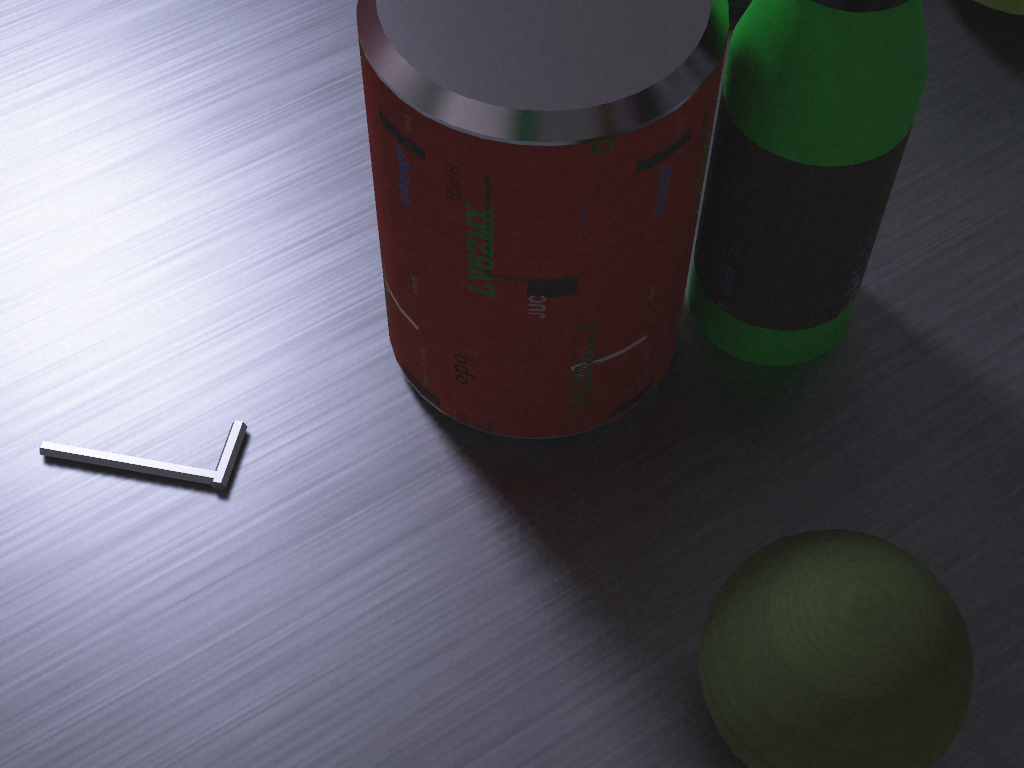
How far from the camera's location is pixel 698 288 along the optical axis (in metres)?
0.37

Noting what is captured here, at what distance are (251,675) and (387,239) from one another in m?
0.10

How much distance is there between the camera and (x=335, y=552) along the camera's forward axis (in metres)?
0.34

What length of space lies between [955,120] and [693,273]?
0.11 meters

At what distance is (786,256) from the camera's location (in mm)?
338

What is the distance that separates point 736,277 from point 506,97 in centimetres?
10.0

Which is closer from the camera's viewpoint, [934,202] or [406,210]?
[406,210]

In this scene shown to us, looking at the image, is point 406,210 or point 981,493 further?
point 981,493

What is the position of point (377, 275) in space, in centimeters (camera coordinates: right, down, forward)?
(-3.6, -2.9, 38.9)

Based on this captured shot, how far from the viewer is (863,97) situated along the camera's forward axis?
29.9 centimetres

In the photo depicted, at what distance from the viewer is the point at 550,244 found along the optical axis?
29.5 centimetres

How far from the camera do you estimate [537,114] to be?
0.27 metres

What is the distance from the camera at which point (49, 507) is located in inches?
13.71

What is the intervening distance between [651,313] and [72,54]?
0.21 meters

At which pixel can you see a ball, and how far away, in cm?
(836, 656), 27.2 cm

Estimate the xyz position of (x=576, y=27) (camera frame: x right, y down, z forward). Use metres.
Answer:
(0.012, -0.069, 0.283)

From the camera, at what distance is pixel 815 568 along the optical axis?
282mm

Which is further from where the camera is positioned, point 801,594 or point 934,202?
point 934,202
